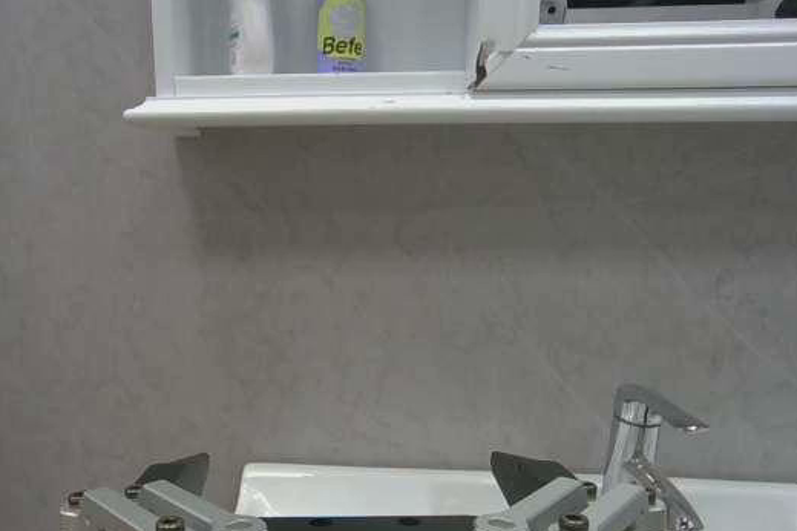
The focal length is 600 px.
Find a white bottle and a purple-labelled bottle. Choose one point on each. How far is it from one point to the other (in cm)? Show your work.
White bottle: at (250, 17), depth ≈ 52.8 cm
Purple-labelled bottle: at (342, 48), depth ≈ 52.4 cm
Offset across the image ≈ 8.6 cm
Depth offset = 52.8 − 52.4 = 0.4 cm
Distance = √(offset across the image² + depth offset²) = √(8.6² + 0.4²) = 8.6 cm
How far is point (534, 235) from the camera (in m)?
0.618
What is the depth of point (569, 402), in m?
0.652
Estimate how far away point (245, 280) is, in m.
0.658
